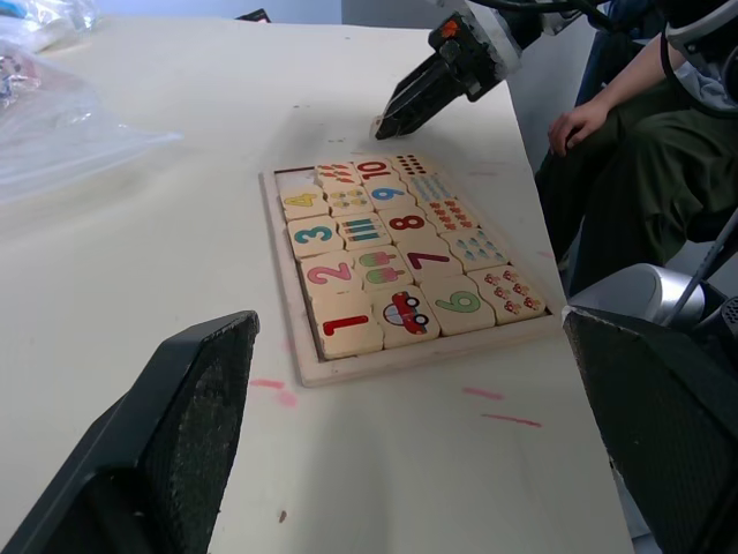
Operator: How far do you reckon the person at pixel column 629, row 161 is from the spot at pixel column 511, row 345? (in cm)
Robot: About 83.1 centimetres, straight-line.
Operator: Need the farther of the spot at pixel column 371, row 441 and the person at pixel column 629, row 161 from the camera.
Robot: The person at pixel column 629, row 161 is further away.
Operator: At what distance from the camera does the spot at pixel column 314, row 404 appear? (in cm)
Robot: About 18.1 centimetres from the camera.
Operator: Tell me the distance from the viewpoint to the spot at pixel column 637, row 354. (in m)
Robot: Estimated at 0.078 metres.
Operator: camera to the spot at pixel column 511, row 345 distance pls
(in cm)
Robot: Maybe 20.8 centimetres.
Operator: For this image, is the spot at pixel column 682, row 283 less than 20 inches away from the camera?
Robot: Yes
